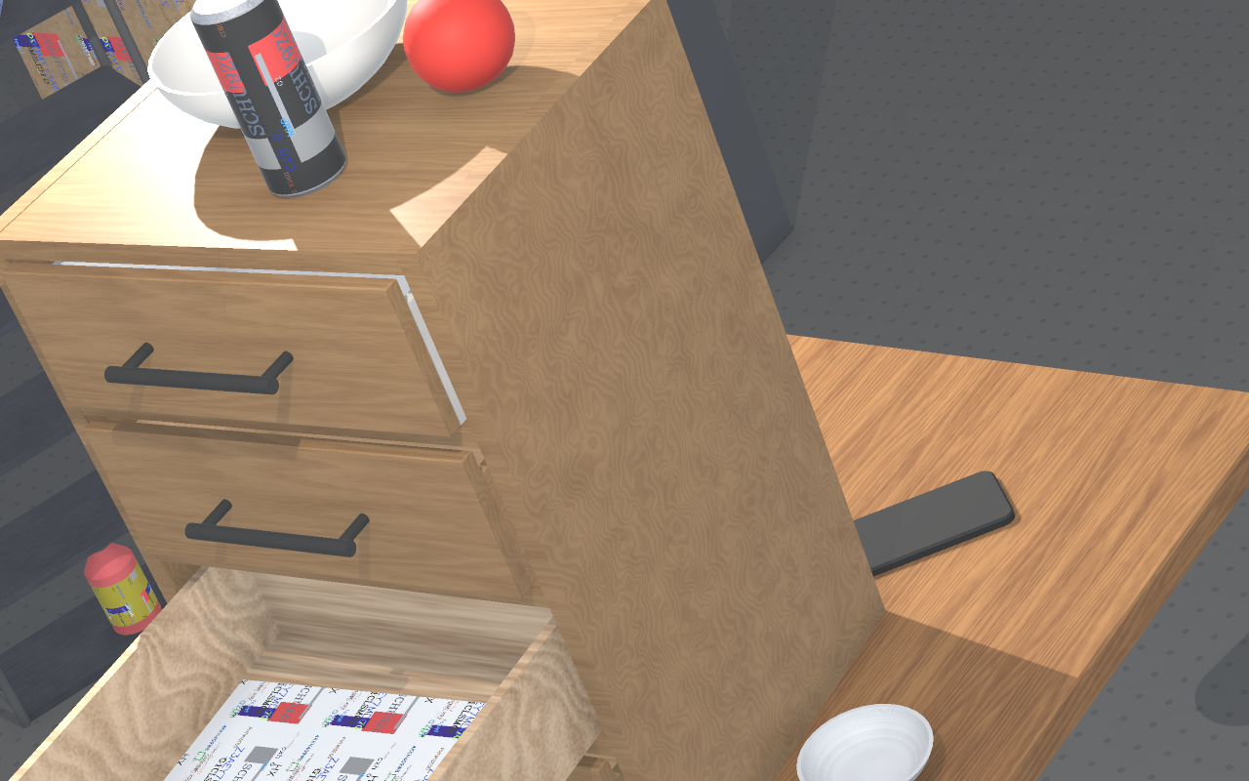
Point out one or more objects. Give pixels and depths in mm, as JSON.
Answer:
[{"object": "phone", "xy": [934, 521], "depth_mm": 2258}]

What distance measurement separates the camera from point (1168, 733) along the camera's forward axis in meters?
3.156

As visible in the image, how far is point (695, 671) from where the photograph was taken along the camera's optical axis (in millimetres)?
1995

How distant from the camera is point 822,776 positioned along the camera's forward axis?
205.8 cm

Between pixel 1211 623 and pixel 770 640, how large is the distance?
1333 millimetres

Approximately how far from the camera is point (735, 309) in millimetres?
2011

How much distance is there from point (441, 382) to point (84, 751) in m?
0.421

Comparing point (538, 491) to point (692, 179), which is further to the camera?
point (692, 179)

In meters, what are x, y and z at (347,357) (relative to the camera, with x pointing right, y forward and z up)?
(-0.170, 1.805, 0.020)

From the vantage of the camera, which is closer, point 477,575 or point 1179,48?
point 477,575

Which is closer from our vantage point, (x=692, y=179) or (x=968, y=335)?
(x=692, y=179)

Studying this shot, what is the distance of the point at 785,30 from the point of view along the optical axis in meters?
4.823

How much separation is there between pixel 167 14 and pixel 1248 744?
2141mm

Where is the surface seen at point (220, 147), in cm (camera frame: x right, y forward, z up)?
(-26.8, 194.2, 16.1)

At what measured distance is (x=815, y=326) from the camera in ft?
13.300

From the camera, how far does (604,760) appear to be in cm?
195.6

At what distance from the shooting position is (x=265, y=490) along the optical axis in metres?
1.941

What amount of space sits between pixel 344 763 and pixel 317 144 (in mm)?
448
